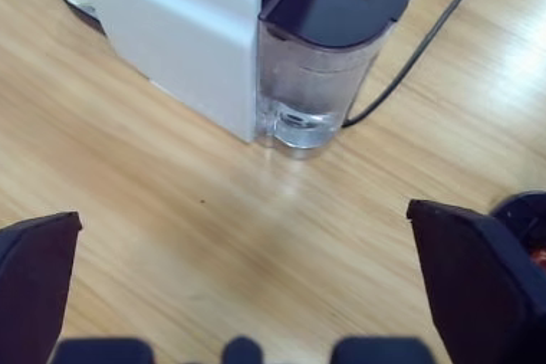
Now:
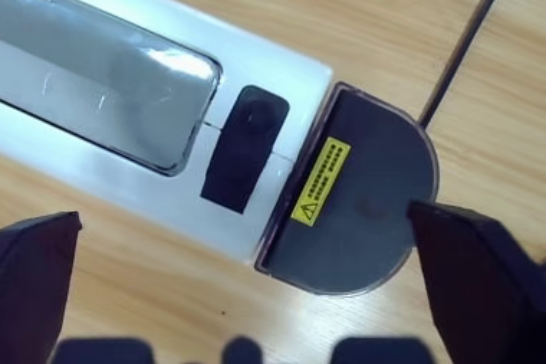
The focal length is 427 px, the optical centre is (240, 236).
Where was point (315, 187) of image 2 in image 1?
out of view
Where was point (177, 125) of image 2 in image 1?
out of view
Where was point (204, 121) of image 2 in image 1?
out of view
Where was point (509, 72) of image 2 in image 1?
[477, 49]
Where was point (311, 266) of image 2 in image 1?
[306, 24]
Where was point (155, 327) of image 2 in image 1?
[133, 203]
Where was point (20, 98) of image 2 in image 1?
out of view
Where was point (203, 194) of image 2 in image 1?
out of view
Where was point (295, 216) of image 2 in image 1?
out of view
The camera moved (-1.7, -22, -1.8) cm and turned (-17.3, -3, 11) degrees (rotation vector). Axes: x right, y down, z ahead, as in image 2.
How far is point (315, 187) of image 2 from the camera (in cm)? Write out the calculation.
In image 1: out of view, so can't triangulate
Depth ≈ 21.8 cm
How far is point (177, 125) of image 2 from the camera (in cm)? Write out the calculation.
In image 1: out of view, so can't triangulate
Depth ≈ 17.0 cm
